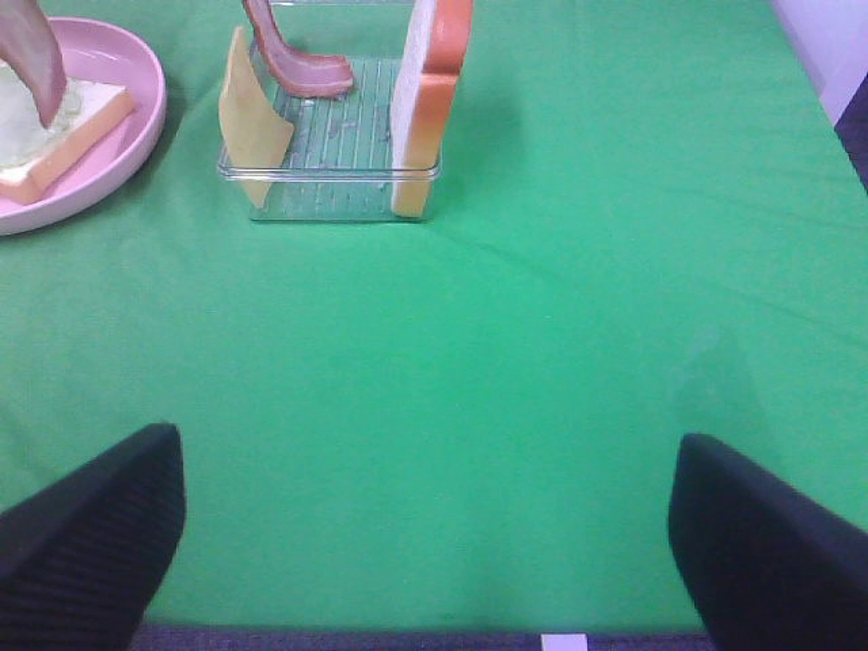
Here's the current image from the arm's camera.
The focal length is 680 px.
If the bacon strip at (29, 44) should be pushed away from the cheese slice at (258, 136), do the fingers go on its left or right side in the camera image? right
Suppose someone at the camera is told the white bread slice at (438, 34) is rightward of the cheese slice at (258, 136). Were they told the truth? yes
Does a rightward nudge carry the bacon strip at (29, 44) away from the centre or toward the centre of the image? toward the centre
